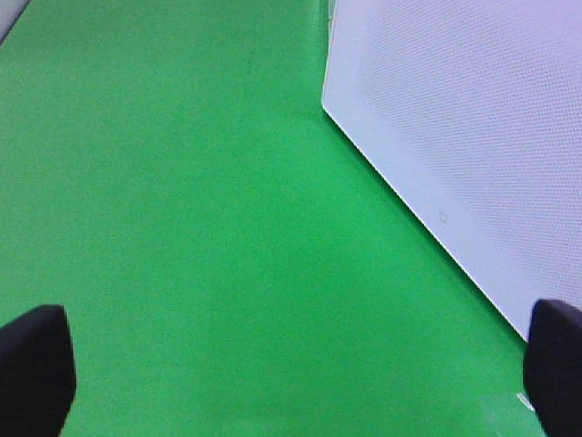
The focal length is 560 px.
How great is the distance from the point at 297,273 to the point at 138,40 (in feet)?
1.149

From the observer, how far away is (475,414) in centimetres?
37.0

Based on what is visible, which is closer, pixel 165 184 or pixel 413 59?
pixel 413 59

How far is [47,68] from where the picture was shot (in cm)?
58.1

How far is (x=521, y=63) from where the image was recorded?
0.318 meters

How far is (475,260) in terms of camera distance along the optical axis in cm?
41.9

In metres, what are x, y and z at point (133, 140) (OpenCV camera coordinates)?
(-0.145, -0.072, 0.520)

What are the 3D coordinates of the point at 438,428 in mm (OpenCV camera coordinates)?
(94, 133, 364)

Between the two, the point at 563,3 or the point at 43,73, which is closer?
the point at 563,3

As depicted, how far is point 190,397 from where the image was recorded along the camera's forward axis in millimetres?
370

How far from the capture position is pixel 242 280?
428mm

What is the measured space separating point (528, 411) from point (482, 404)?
0.030 meters

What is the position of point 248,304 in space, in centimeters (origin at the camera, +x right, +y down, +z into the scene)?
(-3.1, 6.3, 41.5)

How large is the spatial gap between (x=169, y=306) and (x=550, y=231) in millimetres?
262

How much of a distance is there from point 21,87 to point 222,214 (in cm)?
26.2

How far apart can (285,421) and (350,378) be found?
0.171 feet

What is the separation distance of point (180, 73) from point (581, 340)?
54.3 centimetres

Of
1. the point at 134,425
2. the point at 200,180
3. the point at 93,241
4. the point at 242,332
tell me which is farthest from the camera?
the point at 200,180

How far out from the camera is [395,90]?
0.433 m

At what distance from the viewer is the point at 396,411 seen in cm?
36.9

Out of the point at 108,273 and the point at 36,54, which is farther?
the point at 36,54

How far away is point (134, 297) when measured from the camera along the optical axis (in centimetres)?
41.5

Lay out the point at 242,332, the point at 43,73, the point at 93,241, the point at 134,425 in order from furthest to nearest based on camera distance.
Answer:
the point at 43,73, the point at 93,241, the point at 242,332, the point at 134,425
